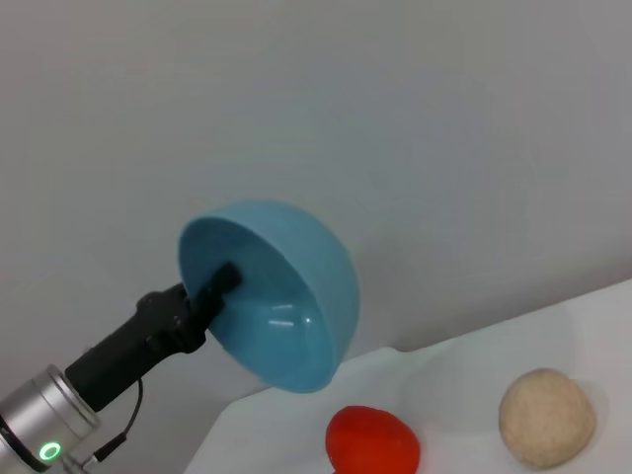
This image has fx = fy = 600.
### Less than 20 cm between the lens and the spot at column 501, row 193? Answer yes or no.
no

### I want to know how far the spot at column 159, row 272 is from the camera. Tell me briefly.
73.5 cm or so.

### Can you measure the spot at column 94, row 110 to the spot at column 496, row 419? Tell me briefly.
It's about 46.7 cm.

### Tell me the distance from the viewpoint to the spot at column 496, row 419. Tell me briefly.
Approximately 44.8 cm.

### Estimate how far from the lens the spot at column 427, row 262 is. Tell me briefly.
The spot at column 427, row 262 sits about 56.3 cm away.

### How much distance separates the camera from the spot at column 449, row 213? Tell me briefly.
51.9 cm from the camera.

